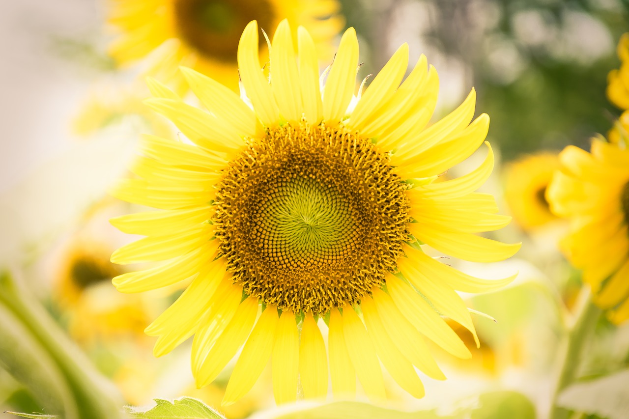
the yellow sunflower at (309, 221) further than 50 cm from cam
Nope.

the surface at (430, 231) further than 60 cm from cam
Nope.

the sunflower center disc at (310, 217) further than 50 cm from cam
Nope.

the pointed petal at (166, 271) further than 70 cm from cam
Nope.

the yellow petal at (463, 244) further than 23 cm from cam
Yep.

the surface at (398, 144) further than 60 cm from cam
Nope.

